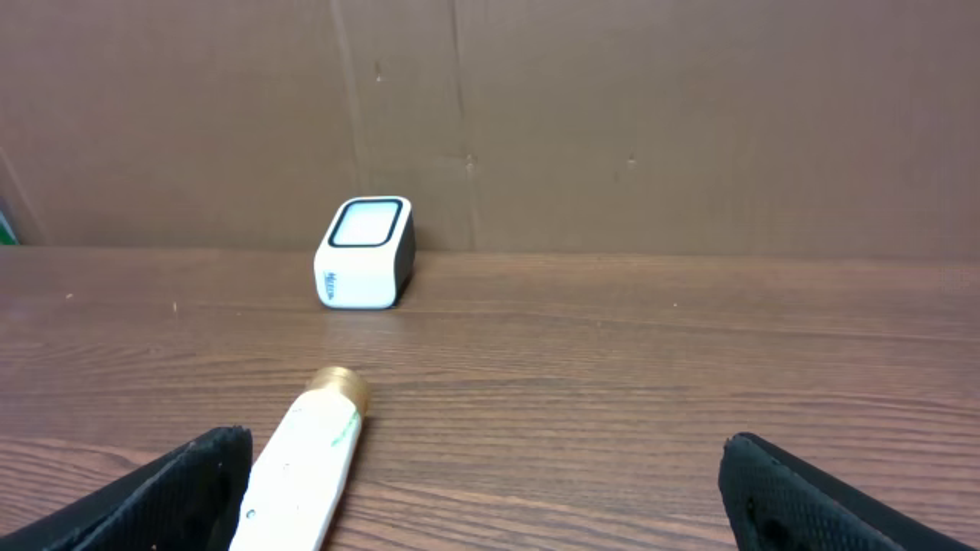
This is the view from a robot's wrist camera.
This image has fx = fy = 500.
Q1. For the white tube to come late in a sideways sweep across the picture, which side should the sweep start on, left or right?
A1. right

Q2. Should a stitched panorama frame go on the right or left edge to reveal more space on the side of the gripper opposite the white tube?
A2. right

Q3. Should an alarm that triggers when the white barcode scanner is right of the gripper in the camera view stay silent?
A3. yes

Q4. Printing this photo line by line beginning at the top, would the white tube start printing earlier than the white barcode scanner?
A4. no

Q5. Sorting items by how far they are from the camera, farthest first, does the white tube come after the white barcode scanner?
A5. yes

